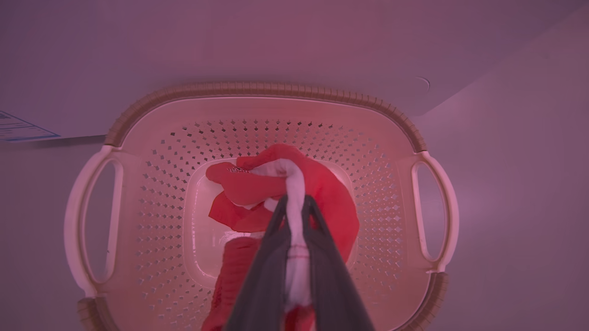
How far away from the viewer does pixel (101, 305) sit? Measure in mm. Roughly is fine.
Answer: 146 millimeters.
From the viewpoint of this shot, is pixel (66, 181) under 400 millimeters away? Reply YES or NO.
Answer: YES.
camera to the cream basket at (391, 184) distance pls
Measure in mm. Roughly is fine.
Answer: 217 millimeters.
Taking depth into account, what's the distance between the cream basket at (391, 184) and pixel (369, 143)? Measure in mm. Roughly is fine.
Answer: 45 millimeters.
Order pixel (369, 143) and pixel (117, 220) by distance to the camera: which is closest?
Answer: Pixel (117, 220).
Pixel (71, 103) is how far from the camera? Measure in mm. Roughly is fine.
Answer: 183 millimeters.
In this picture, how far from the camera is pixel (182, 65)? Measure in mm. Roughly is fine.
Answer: 163 millimeters.
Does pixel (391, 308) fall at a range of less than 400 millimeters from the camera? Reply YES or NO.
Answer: YES.
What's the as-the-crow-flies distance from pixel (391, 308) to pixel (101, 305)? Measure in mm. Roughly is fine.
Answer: 216 millimeters.
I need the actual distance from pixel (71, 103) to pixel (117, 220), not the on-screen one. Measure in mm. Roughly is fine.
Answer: 107 millimeters.
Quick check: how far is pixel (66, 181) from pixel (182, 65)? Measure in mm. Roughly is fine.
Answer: 233 millimeters.
